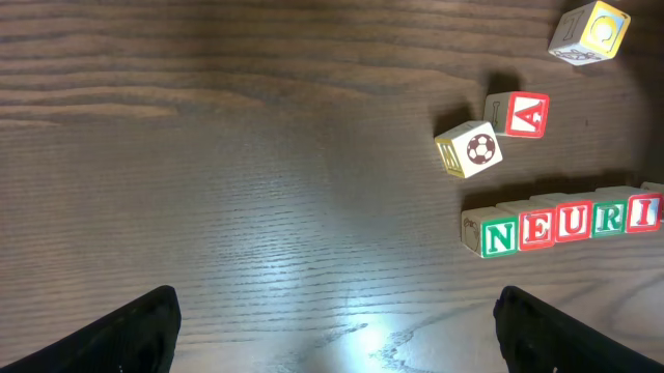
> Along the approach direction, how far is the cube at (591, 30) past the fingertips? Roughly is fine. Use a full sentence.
To be level with the cube at (591, 30), the gripper must still advance 181mm.
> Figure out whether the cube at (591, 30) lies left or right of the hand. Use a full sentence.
Horizontally, the cube at (591, 30) is offset from the gripper to the right.
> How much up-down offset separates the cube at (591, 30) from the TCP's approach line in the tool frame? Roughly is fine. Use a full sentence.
In the wrist view, the vertical jog that puts the tool tip in line with the cube at (591, 30) is 68mm up.
